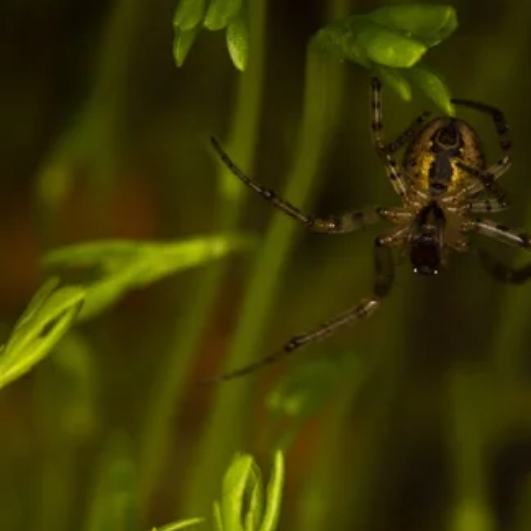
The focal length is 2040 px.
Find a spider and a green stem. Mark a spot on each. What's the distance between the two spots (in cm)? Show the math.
Spider: at (431, 212), depth: about 10.3 cm
Green stem: at (267, 282), depth: about 8.7 cm
Difference in the image plane: about 0.8 cm
Depth difference = 10.3 - 8.7 = 1.6 cm
Distance = sqrt(difference in the image plane^2 + depth difference^2) = sqrt(0.8^2 + 1.6^2) = 1.8 cm
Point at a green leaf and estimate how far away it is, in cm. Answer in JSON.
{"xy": [138, 263], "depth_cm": 8.6}
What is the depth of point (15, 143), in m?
0.122
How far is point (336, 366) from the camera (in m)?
0.088
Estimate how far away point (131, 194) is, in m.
0.122
